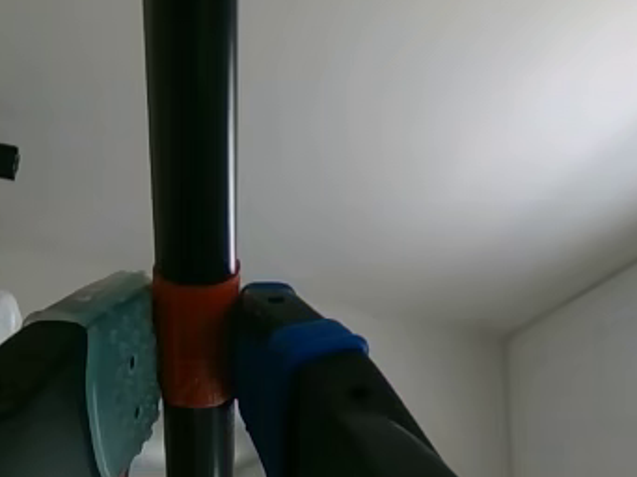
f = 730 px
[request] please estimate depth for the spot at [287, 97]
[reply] 5.4 ft, roughly.
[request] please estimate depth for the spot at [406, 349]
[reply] 9.1 ft, roughly.
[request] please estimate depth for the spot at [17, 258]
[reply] 8.0 ft, roughly.
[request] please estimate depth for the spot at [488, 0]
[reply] 4.5 ft, roughly.
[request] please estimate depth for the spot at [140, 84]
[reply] 5.3 ft, roughly.
